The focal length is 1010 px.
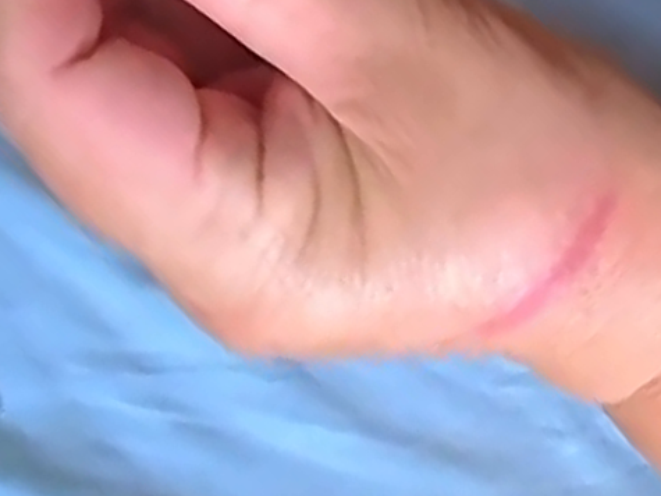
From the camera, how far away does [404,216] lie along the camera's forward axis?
0.137m

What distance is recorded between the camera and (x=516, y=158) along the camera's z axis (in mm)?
139

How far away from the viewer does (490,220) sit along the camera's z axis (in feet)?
0.456

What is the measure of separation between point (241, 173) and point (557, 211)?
44 millimetres

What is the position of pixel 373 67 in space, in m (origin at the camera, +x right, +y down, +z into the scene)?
(0.006, -0.025, 0.138)

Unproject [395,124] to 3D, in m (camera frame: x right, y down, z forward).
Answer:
(0.009, -0.017, 0.137)

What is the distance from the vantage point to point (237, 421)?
0.738ft

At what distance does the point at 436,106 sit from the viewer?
0.138 meters

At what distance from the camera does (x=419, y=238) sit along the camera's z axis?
0.452 ft

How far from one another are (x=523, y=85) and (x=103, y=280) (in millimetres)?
120

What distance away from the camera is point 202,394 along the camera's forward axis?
226 millimetres

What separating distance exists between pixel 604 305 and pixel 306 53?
0.187 feet

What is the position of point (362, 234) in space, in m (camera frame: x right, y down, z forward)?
(0.004, -0.002, 0.136)

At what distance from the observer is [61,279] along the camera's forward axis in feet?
0.740

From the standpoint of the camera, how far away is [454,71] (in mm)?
138

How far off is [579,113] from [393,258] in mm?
34
